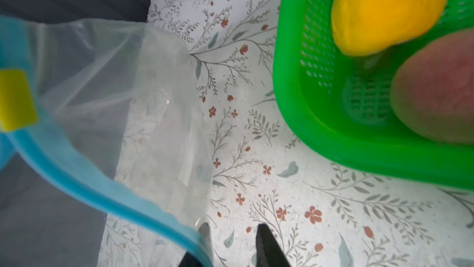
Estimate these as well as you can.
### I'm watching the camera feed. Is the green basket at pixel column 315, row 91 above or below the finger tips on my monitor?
Above.

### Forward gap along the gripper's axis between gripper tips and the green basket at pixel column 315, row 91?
3.6 in.

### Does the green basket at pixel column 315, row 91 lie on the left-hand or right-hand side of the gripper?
Right.

